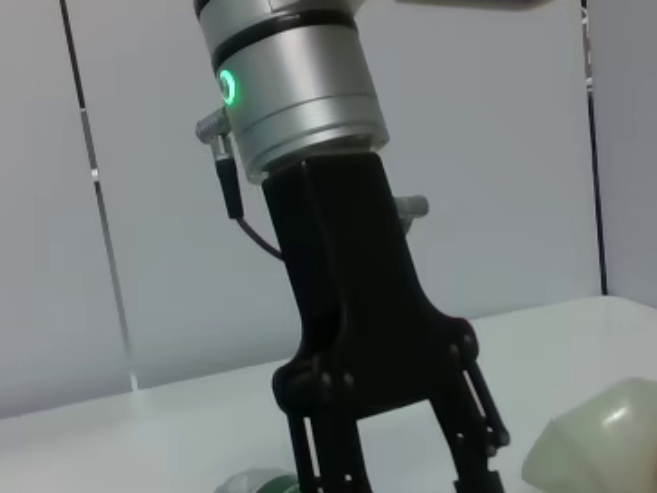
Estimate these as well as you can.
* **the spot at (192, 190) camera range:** 33.3 inches.
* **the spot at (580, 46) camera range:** 35.1 inches.
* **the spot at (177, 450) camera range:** 27.2 inches.
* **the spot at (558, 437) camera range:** 19.0 inches.
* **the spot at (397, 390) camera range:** 13.9 inches.
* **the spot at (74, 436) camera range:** 29.4 inches.
